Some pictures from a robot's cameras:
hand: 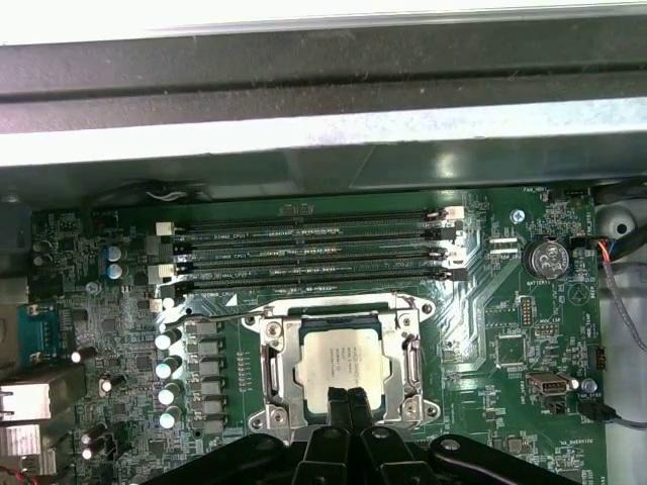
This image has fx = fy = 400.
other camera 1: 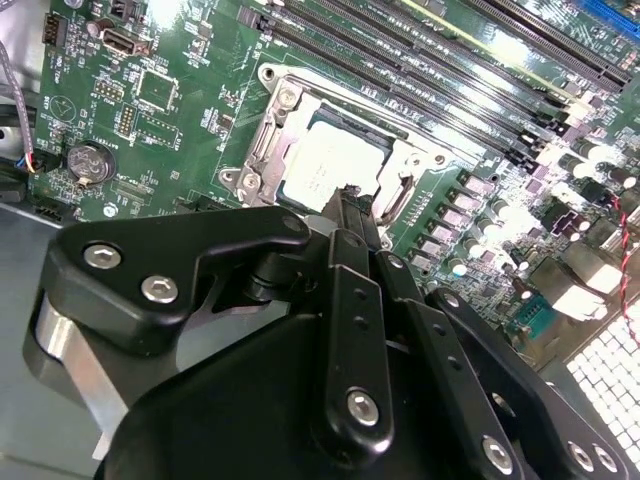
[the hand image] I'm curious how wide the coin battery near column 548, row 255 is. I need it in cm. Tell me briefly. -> roughly 2.3 cm
